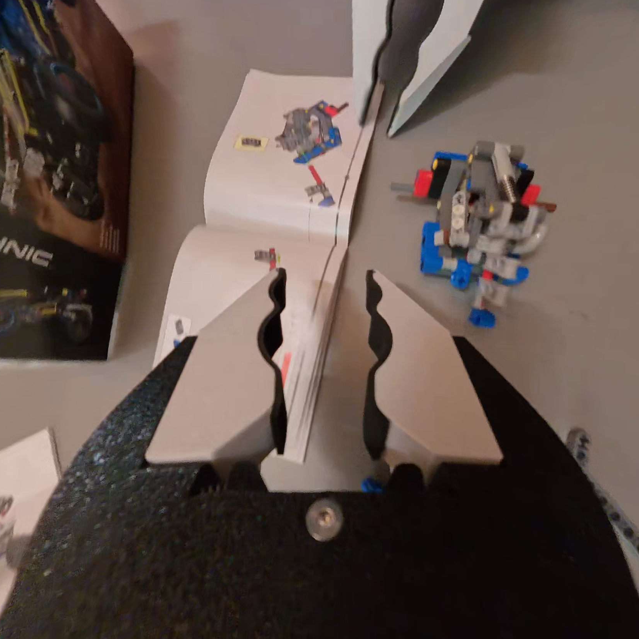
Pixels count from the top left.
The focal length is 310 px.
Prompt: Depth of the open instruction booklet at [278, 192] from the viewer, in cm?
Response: 19.9 centimetres

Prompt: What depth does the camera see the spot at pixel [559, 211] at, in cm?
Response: 18.5 centimetres

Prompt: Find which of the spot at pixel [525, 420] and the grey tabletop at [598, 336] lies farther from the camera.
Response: the grey tabletop at [598, 336]

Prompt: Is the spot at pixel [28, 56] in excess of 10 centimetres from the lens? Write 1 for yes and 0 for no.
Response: 1

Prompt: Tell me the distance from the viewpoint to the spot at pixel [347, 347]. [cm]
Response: 19.4 centimetres

